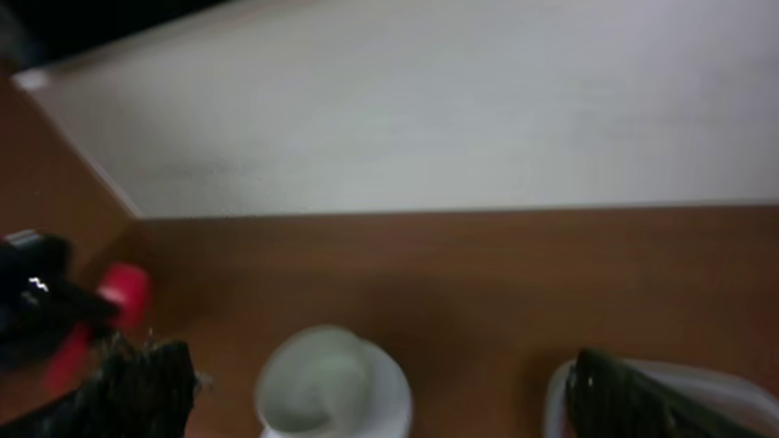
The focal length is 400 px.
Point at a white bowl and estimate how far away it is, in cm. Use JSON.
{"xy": [312, 391], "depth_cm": 43.0}
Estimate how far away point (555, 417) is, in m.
0.322
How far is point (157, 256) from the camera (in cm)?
83.9
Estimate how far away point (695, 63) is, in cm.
44.6
